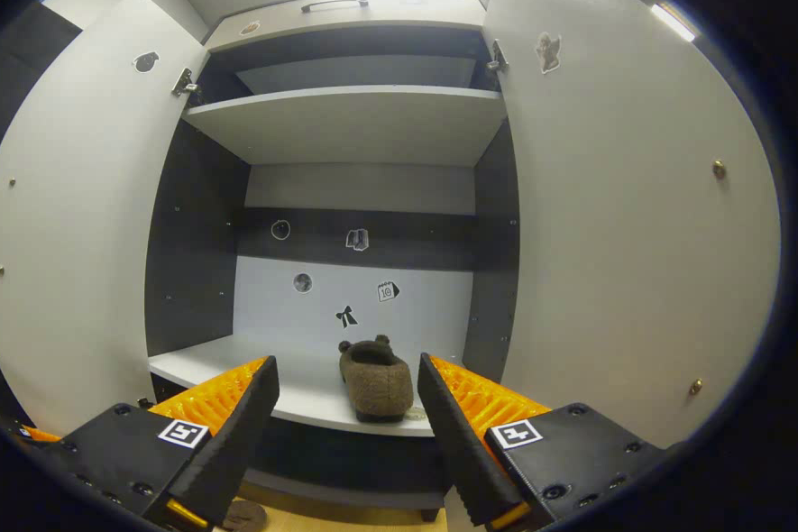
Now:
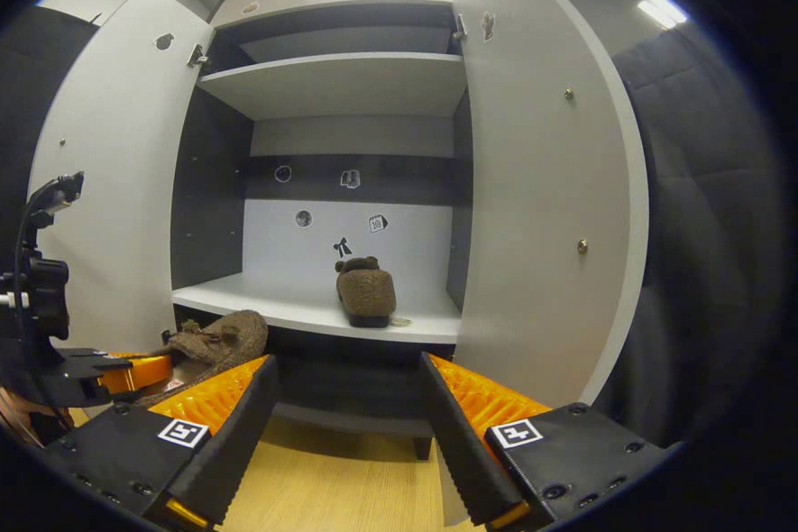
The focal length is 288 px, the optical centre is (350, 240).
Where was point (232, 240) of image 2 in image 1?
[221, 301]
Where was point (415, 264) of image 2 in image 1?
[429, 339]
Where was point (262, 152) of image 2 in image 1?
[258, 203]
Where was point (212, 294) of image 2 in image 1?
[195, 366]
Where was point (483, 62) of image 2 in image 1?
[533, 99]
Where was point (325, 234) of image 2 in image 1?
[327, 301]
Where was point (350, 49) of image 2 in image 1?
[361, 85]
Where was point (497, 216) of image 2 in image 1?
[558, 312]
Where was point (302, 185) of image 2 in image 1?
[302, 243]
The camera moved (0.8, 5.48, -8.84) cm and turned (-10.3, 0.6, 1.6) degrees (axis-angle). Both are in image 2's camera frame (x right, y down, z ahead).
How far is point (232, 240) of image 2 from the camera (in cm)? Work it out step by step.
Match in image 1: (221, 301)
Lens distortion: too large to triangulate
Depth ~ 68.1 cm
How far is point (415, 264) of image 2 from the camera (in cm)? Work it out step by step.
Match in image 1: (429, 339)
Lens distortion: too large to triangulate
Depth ~ 67.6 cm
